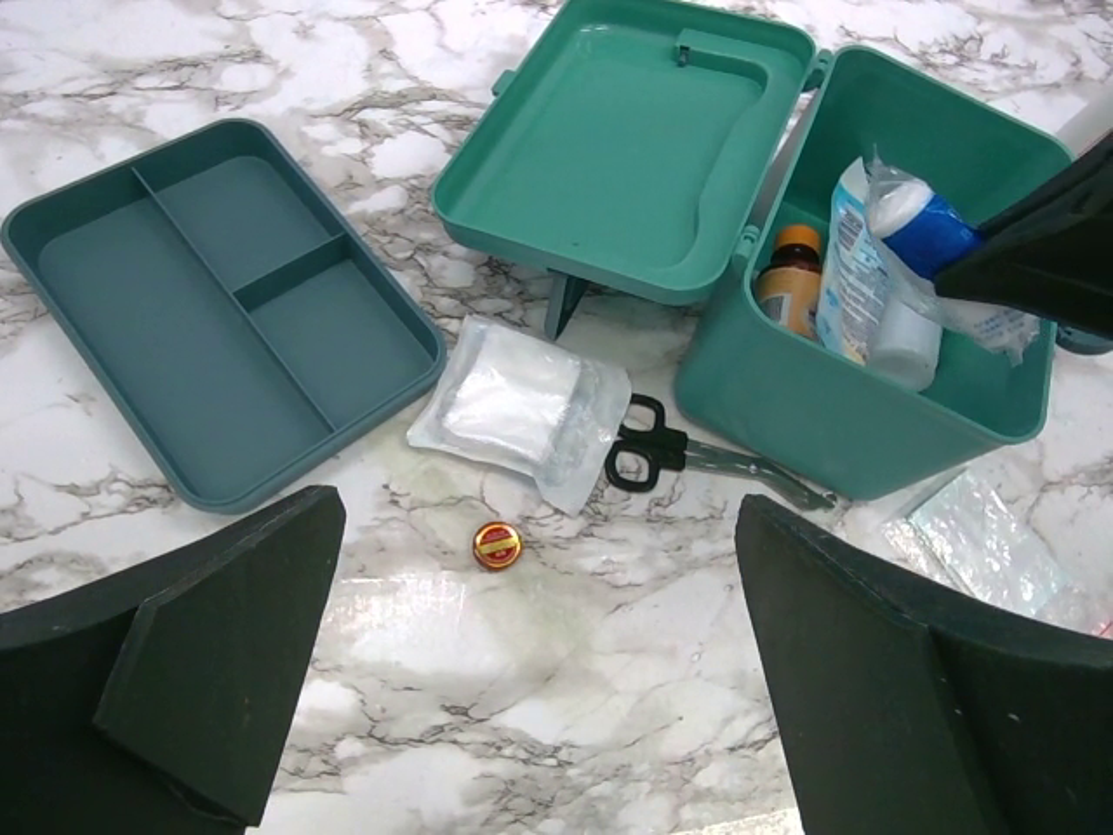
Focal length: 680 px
Q: A pointer held at the cap seen at (496, 547) should indicate the brown bottle seen at (786, 291). Which way in the image does it aim horizontally, right or left? Return JSON.
A: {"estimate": "right"}
Q: Would shoving the brown bottle seen at (786, 291) rightward bring it closer to the middle of the picture? Return JSON.
A: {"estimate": "no"}
Q: In a NumPy image array indexed as img[row, col] with row 0 at the top, is the row index of the cap seen at (496, 547) larger than that of the brown bottle seen at (786, 291)? Return JSON.
A: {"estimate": "yes"}
